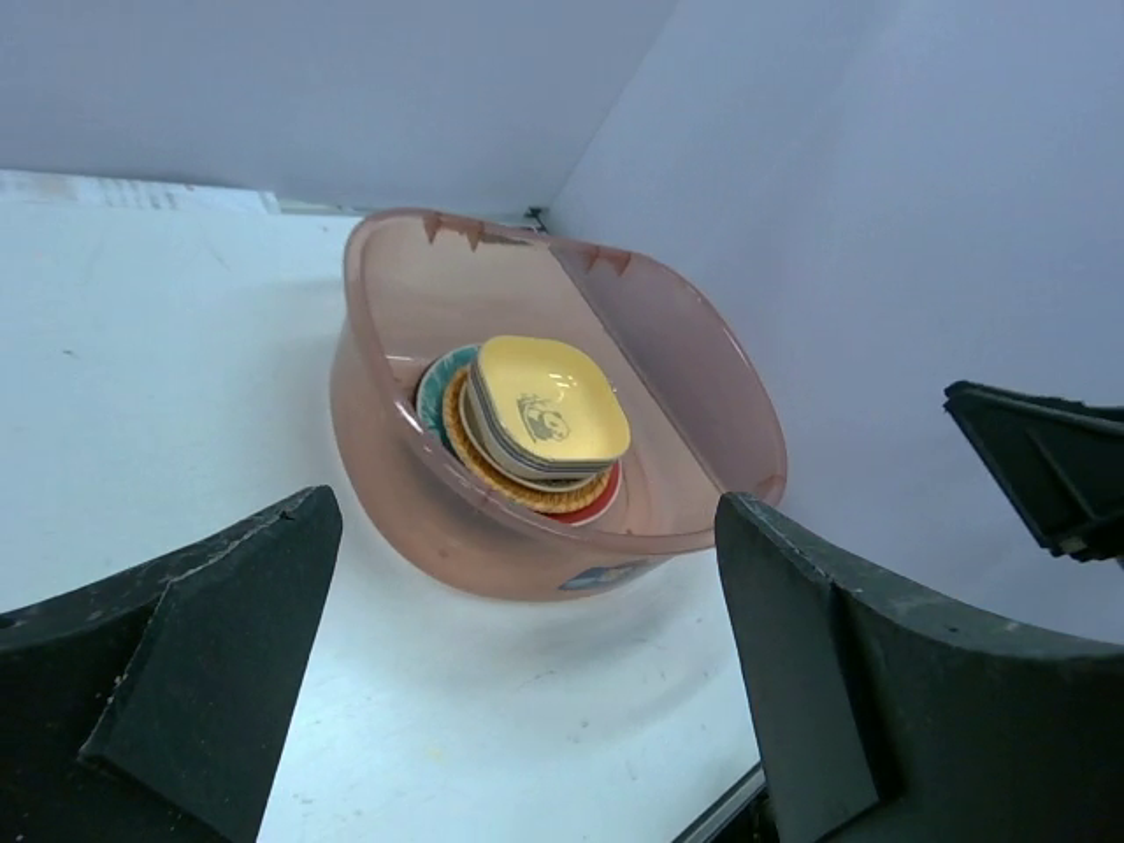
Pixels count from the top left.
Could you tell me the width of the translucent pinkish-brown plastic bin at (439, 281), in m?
The translucent pinkish-brown plastic bin at (439, 281): about 0.413 m.
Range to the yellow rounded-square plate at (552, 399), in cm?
The camera is 65.2 cm from the yellow rounded-square plate at (552, 399).
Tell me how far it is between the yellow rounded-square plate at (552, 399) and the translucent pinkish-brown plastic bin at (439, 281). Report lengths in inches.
I get 6.1 in.
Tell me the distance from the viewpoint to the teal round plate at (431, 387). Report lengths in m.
The teal round plate at (431, 387) sits about 0.638 m away.
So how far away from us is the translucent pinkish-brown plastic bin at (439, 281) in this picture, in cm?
I'd say 65.4 cm.
